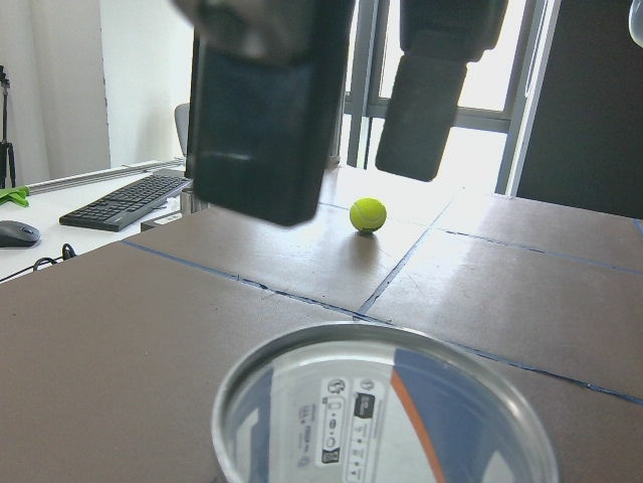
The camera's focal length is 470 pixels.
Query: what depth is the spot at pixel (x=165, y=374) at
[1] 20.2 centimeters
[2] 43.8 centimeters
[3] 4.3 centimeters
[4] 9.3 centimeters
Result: 2
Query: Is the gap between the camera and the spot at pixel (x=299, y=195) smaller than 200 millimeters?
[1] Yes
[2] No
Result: 1
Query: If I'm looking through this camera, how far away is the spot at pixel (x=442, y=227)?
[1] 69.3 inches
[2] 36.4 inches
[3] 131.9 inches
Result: 2
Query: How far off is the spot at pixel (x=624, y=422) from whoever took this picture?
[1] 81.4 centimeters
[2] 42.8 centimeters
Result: 2
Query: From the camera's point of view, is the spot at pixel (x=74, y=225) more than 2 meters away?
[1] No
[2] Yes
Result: 1
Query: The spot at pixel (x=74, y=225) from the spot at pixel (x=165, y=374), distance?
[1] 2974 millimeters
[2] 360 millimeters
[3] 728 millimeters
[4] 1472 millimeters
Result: 3
